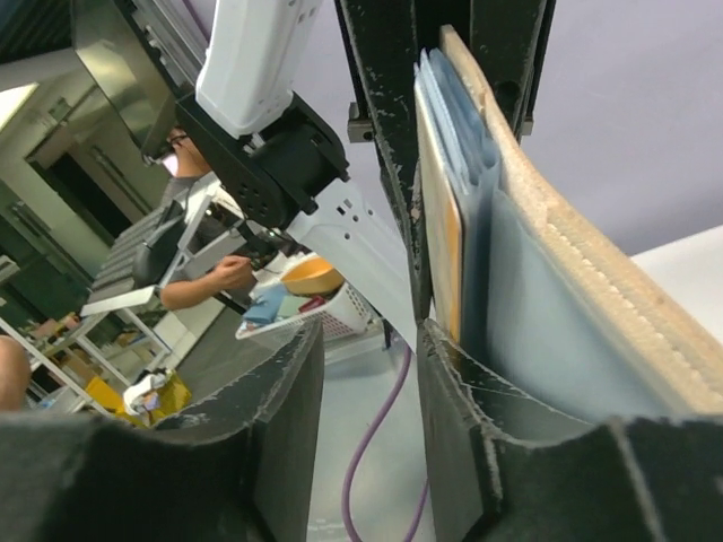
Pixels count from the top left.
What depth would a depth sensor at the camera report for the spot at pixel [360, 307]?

91.0 cm.

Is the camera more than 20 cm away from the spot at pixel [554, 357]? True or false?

False.

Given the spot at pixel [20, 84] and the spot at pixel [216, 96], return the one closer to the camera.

The spot at pixel [216, 96].

